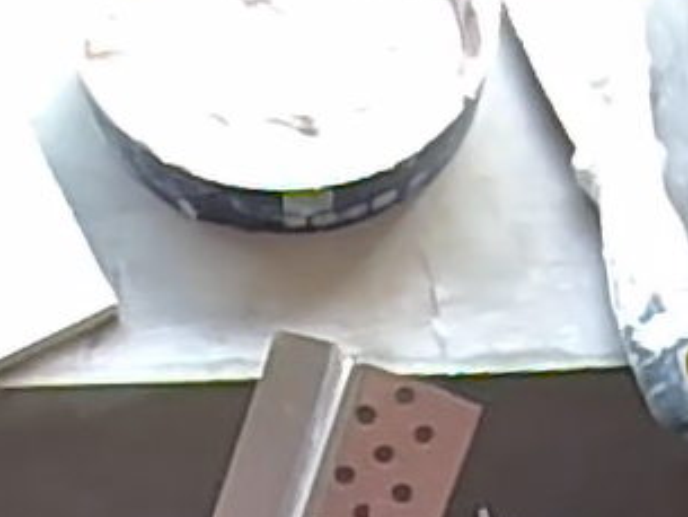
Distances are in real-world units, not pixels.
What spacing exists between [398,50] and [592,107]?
0.071 meters

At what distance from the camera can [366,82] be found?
0.521 m

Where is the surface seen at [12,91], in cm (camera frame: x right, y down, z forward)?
(-11.9, -6.0, 53.7)

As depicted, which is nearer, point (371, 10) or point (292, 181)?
point (292, 181)

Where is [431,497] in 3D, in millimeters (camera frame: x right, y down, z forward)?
(15, 41, 264)

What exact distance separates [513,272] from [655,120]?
0.080m

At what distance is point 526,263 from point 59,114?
17.3 centimetres

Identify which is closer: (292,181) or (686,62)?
(292,181)

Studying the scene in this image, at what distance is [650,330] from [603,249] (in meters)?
0.036

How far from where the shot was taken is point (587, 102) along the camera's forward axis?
0.537 m

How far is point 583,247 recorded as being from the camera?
0.525 metres

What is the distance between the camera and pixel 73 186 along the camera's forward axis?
52.4 cm

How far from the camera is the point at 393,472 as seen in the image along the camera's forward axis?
262mm

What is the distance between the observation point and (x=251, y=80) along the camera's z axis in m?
0.520

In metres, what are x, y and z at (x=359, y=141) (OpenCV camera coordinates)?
(0.005, -0.039, 0.498)

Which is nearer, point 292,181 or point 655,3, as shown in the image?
point 292,181

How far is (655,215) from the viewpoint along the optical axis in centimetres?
51.3

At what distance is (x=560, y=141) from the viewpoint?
0.536m

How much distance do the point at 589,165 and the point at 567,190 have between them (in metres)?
0.015

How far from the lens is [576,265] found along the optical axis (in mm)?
523

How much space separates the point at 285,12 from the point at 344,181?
8.6 centimetres
